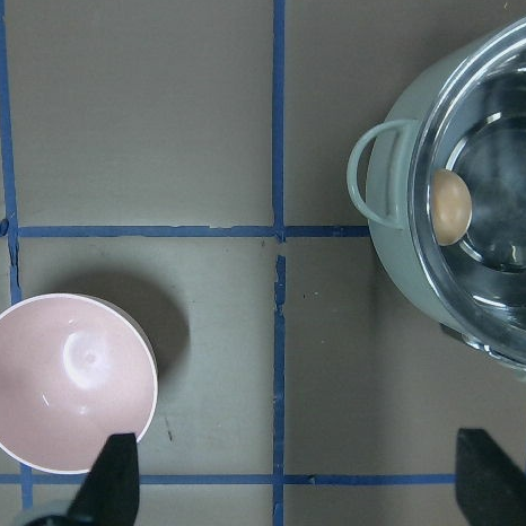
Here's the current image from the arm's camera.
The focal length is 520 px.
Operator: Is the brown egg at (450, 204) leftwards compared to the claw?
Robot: No.
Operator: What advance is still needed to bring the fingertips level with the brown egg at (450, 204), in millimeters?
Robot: About 237mm.
